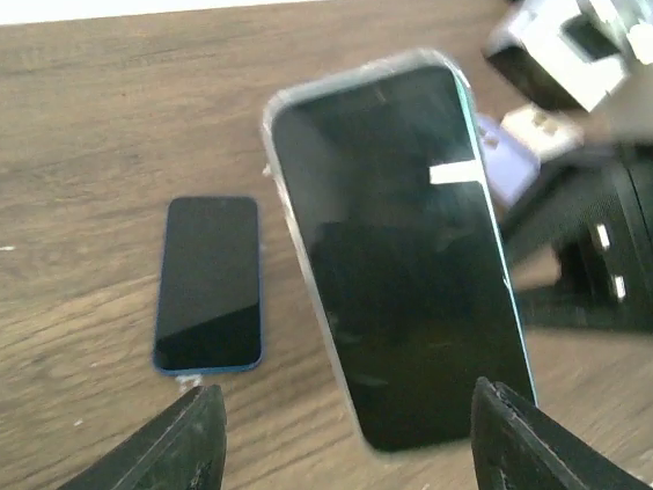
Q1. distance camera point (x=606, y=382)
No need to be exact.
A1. approximately 33 centimetres

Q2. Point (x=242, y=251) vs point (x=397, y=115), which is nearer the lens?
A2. point (x=397, y=115)

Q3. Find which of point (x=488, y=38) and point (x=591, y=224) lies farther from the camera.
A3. point (x=488, y=38)

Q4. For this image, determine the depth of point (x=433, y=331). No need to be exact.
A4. approximately 17 centimetres

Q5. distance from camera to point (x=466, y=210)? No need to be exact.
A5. approximately 16 centimetres

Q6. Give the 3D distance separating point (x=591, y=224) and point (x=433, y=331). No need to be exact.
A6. approximately 7 centimetres

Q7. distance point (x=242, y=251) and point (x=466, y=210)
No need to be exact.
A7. approximately 22 centimetres

